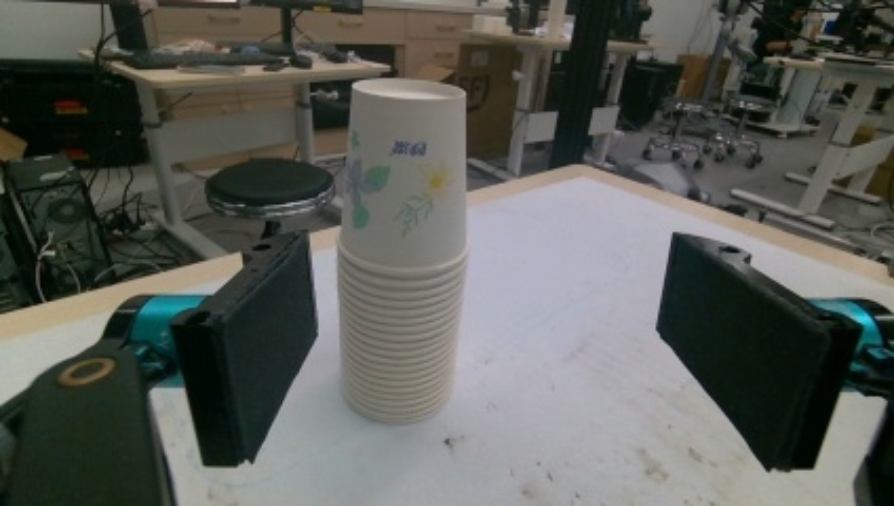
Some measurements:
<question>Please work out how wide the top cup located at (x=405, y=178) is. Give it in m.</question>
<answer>Somewhere near 0.056 m.</answer>
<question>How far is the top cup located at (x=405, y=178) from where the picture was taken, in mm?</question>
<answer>204 mm, roughly.</answer>
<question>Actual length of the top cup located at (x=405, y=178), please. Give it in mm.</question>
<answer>Around 92 mm long.</answer>
